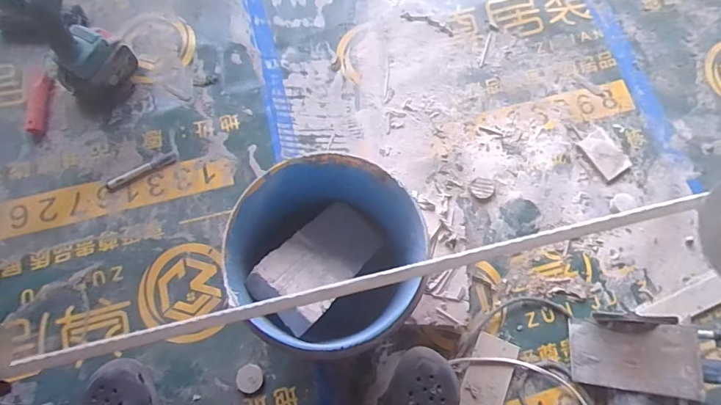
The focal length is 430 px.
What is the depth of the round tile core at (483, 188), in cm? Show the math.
Opposite edges: (468, 188), (495, 188)
Actual span across the line of sight ≈ 4.8 cm
Apparent span = 495 - 468 = 27 px
Distance = focal length · actual span / apparent span = 430 · 4.8 / 27 = 76.4 cm
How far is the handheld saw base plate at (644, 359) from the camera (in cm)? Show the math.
Opposite edges: (569, 356), (701, 364)
Actual span across the line of sight ≈ 19.4 cm
Apparent span = √((701 - 569)² + (364 - 356)²) = 132 px
Distance = focal length · actual span / apparent span = 430 · 19.4 / 132 = 63.2 cm
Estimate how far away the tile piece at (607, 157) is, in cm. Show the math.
Opposite edges: (586, 138), (618, 177)
Actual span across the line of sight ≈ 9.4 cm
Apparent span = √((618 - 586)² + (177 - 138)²) = 50 px
Distance = focal length · actual span / apparent span = 430 · 9.4 / 50 = 80.8 cm
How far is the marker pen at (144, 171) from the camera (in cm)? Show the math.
Opposite edges: (105, 188), (177, 154)
Actual span across the line of sight ≈ 14.3 cm
Apparent span = √((177 - 105)² + (188 - 154)²) = 80 px
Distance = focal length · actual span / apparent span = 430 · 14.3 / 80 = 76.9 cm
